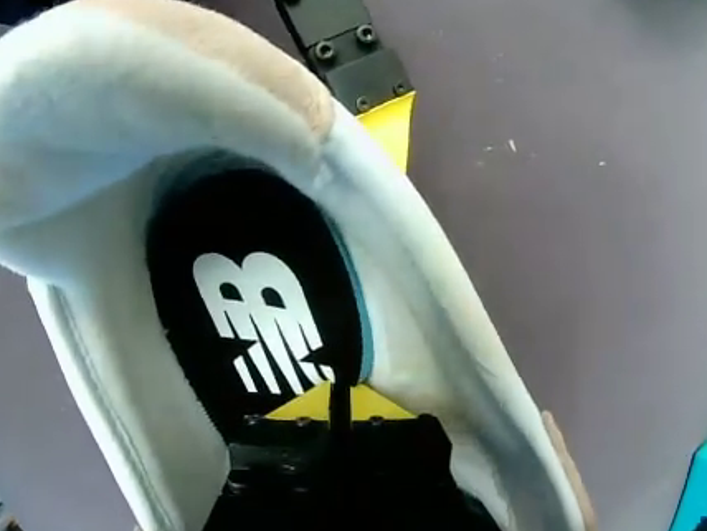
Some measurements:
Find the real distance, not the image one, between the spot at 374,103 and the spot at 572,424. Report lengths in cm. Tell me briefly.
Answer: A string stretched from the spot at 374,103 to the spot at 572,424 would measure 18.4 cm.
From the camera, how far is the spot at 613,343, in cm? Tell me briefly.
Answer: The z-distance from the camera to the spot at 613,343 is 14.5 cm.
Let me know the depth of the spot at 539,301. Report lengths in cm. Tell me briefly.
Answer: In this image, the depth of the spot at 539,301 is roughly 14.1 cm.
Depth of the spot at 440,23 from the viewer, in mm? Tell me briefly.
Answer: The range from the camera to the spot at 440,23 is 128 mm.
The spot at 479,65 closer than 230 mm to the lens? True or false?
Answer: true
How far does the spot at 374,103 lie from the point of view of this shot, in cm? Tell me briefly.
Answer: The distance from the camera to the spot at 374,103 is 7.9 cm.
